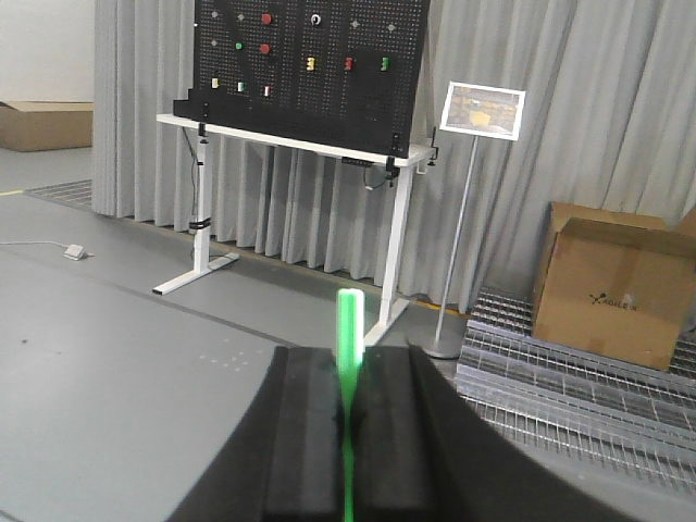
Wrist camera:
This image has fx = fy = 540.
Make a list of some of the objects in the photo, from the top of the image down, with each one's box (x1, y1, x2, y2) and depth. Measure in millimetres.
1. gray curtain: [94, 0, 696, 310], 2412 mm
2. black pegboard: [174, 0, 430, 158], 2040 mm
3. sign stand: [409, 83, 525, 359], 2058 mm
4. white standing desk: [153, 114, 433, 346], 2637 mm
5. metal grate: [24, 179, 91, 210], 3954 mm
6. brown cardboard box: [533, 202, 696, 370], 1990 mm
7. white power adapter: [63, 244, 88, 261], 2940 mm
8. metal grate: [455, 290, 696, 496], 1821 mm

